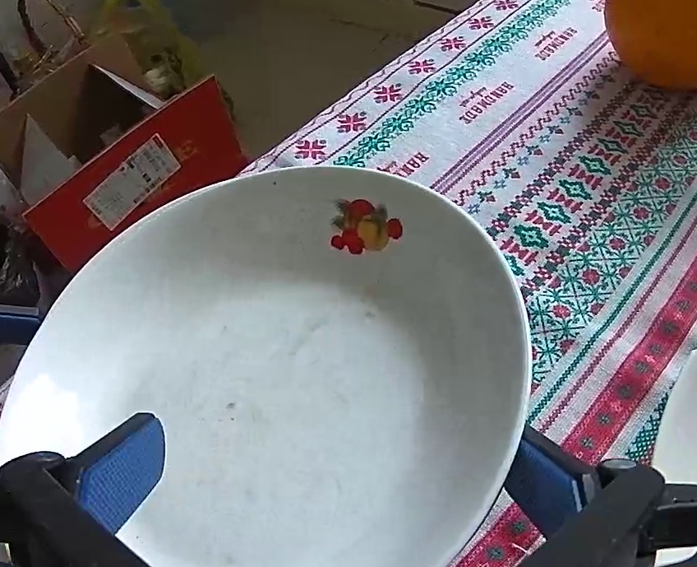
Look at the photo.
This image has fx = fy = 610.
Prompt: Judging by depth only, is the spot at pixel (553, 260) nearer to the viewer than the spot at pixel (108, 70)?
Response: Yep.

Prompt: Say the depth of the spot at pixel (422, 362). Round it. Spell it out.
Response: Eighteen centimetres.

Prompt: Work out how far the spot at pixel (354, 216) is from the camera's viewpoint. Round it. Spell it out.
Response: Twenty-one centimetres.

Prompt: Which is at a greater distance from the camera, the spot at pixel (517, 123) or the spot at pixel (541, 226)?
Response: The spot at pixel (517, 123).

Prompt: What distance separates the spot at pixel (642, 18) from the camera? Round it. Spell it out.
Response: Twenty-six centimetres.

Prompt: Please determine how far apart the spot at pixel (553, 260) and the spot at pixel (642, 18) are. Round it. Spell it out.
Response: Fourteen centimetres.

